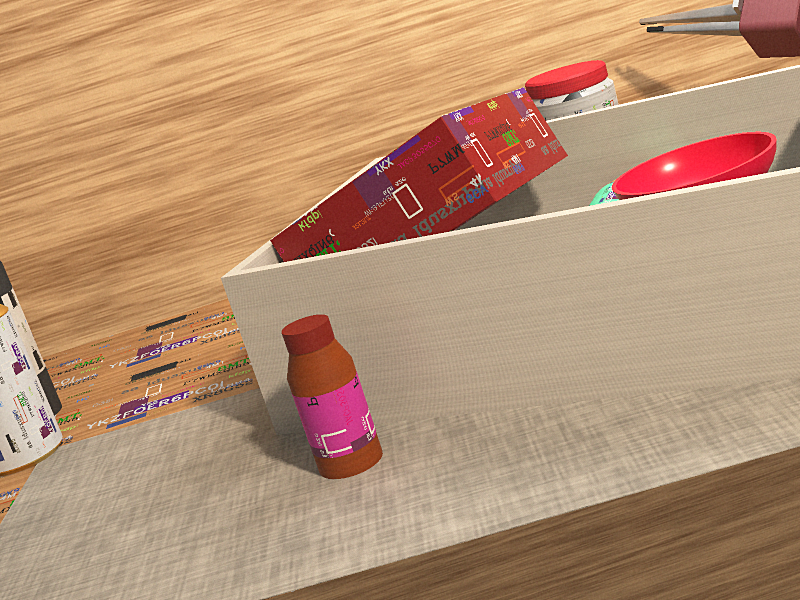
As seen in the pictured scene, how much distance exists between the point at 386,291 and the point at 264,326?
0.313 feet

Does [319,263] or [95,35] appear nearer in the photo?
[319,263]

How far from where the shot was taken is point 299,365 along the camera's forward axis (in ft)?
2.142

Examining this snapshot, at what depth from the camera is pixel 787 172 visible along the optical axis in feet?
1.920

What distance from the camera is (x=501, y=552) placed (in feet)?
4.617

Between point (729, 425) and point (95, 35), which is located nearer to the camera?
point (729, 425)

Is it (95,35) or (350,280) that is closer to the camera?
(350,280)

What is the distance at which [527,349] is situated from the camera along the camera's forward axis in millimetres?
674

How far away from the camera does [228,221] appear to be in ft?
4.083

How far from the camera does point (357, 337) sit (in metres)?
0.712

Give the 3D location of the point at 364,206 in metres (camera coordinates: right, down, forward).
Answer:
(-0.024, -0.064, 0.740)

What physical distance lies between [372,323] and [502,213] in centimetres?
29.1

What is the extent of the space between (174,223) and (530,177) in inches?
22.71

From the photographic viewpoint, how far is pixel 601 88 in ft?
3.197

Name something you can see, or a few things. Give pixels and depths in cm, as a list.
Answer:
- bowl (699, 165): 74.2 cm
- box (432, 180): 71.6 cm

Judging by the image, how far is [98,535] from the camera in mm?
693

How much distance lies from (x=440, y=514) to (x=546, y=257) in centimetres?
16.5

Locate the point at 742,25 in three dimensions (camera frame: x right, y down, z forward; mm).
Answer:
(338, -271, 1072)
